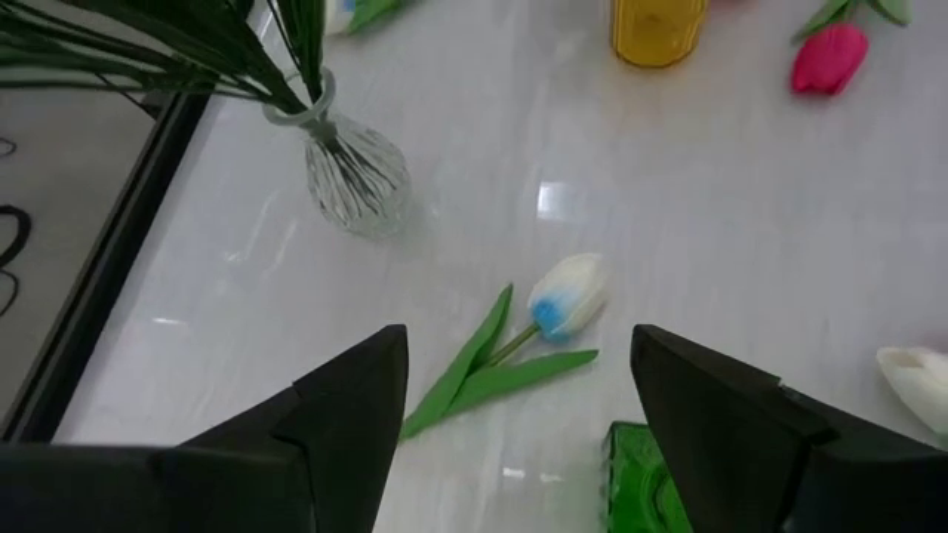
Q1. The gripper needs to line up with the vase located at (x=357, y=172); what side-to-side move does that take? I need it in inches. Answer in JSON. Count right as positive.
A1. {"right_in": -3.1}

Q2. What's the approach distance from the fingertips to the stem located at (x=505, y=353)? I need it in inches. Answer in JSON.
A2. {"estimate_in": 5.3}

